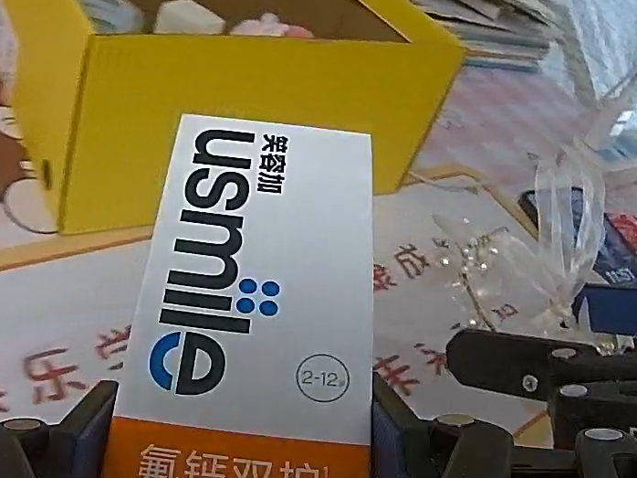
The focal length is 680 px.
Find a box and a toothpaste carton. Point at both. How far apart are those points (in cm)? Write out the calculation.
Box: at (97, 105), depth ≈ 29.9 cm
Toothpaste carton: at (234, 468), depth ≈ 11.9 cm
Gap in the image plane ≈ 11.8 cm
Depth gap = 29.9 - 11.9 = 18.0 cm
Total distance = sqrt(gap in the image plane^2 + depth gap^2) = sqrt(11.8^2 + 18.0^2) = 21.5 cm
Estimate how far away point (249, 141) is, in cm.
16.9
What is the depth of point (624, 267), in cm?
46.6
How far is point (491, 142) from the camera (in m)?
0.583
